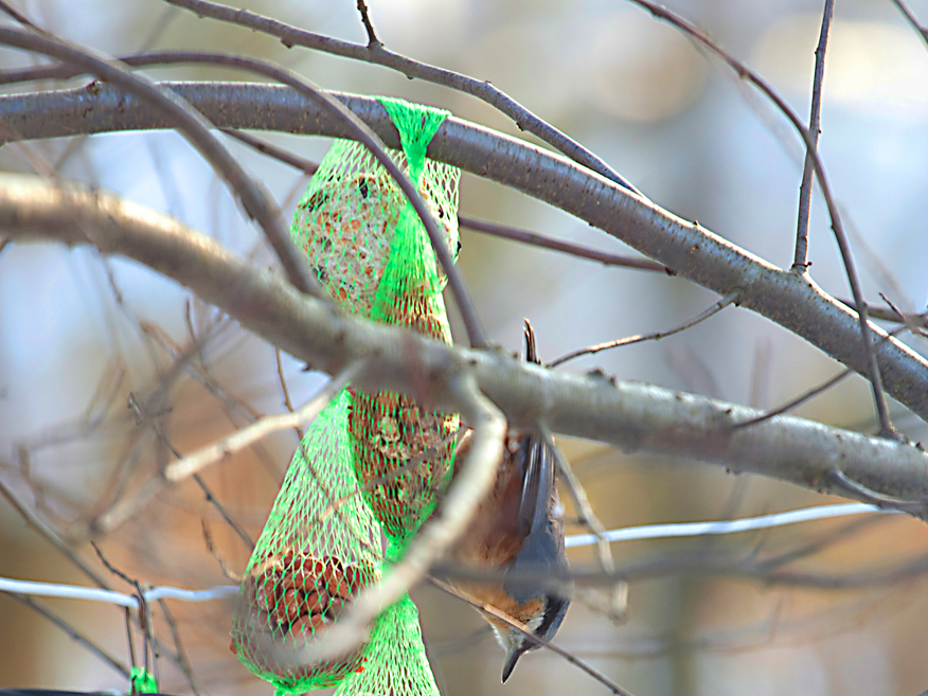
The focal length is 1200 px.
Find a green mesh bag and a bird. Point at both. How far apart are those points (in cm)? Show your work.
Green mesh bag: pixel (413, 303), depth: about 45.2 cm
Bird: pixel (519, 540), depth: about 44.4 cm
Gap across the image: about 9.7 cm
Depth gap = 45.2 - 44.4 = 0.8 cm
Distance = sqrt(gap across the image^2 + depth gap^2) = sqrt(9.7^2 + 0.8^2) = 9.7 cm
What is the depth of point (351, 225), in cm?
45.7
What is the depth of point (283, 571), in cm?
44.5
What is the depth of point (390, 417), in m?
0.446
